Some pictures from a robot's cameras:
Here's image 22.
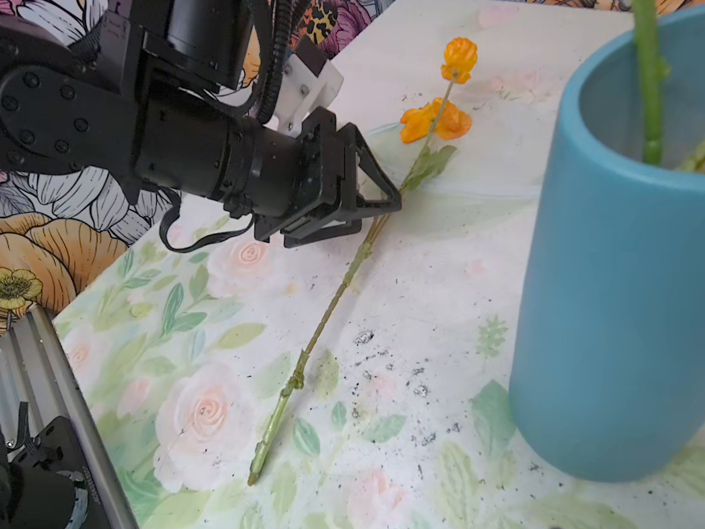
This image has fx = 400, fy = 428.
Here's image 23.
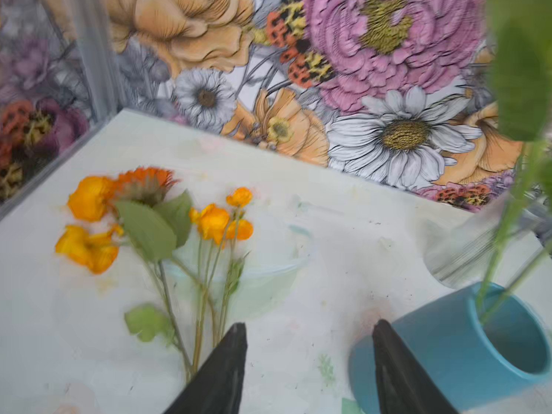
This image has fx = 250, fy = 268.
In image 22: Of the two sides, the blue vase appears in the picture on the right.
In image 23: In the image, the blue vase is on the right.
